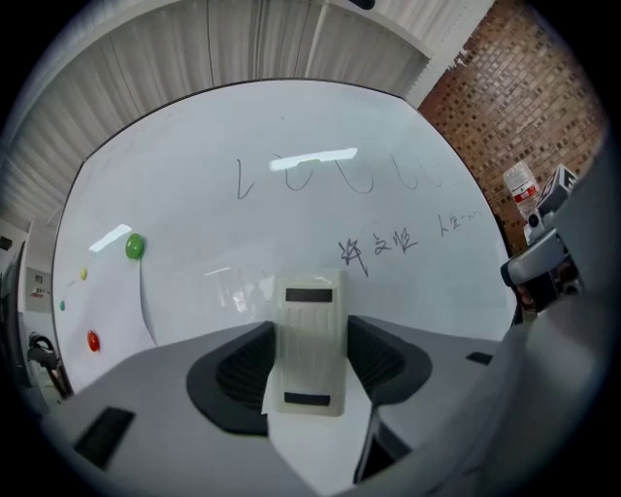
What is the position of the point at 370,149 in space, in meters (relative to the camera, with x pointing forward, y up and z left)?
(0.207, 0.159, -0.100)

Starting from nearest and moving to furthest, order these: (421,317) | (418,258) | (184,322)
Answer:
(184,322) < (421,317) < (418,258)

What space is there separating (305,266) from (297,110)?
287 millimetres

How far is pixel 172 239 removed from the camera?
0.406 ft

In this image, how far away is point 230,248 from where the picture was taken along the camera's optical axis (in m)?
0.132

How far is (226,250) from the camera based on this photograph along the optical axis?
0.429 feet

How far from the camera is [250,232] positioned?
140 mm

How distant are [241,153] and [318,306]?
0.669 ft

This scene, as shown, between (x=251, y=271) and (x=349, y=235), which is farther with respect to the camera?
(x=349, y=235)

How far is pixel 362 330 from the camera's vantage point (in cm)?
7.4

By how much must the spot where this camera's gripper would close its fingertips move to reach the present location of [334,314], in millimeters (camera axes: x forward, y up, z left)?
(-22, 9, -8)

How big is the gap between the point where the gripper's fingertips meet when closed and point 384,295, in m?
0.078

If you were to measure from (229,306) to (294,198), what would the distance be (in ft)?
0.417

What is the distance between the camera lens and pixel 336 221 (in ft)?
0.515

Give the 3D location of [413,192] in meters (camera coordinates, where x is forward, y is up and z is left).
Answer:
(0.195, 0.084, -0.164)

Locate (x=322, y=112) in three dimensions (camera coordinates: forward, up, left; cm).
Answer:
(22.6, 26.0, -2.6)

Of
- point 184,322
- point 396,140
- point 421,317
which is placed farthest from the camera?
point 396,140

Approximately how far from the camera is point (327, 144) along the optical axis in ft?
0.638

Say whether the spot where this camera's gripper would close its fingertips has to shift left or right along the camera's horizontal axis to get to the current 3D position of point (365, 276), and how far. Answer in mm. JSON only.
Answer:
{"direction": "right", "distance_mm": 50}

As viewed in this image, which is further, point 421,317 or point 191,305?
point 421,317

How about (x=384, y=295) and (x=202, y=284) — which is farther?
(x=384, y=295)

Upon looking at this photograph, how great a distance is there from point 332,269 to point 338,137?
210 mm

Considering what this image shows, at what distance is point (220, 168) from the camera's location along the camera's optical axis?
6.15 inches

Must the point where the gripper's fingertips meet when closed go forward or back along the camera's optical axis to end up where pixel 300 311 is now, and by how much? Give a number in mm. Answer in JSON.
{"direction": "back", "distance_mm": 20}

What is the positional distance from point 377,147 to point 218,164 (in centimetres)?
25.3

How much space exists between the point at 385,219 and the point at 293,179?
123 mm

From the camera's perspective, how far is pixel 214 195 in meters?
0.145
